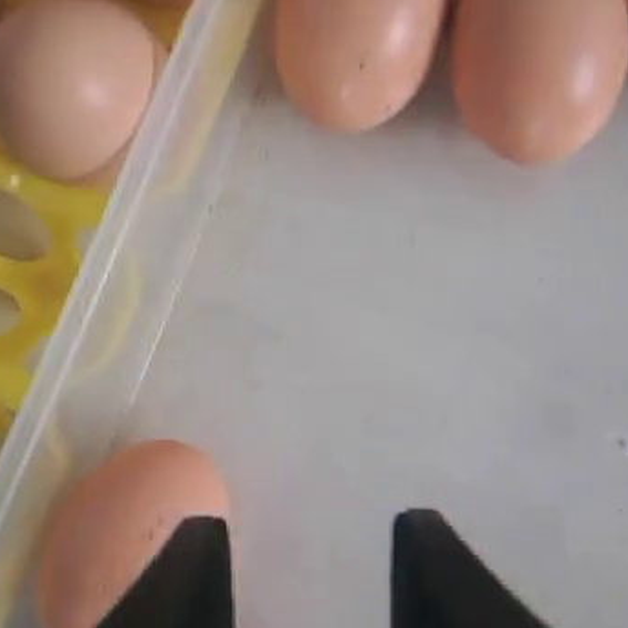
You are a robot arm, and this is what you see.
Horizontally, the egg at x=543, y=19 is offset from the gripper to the right.
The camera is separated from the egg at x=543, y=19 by twenty-one centimetres.
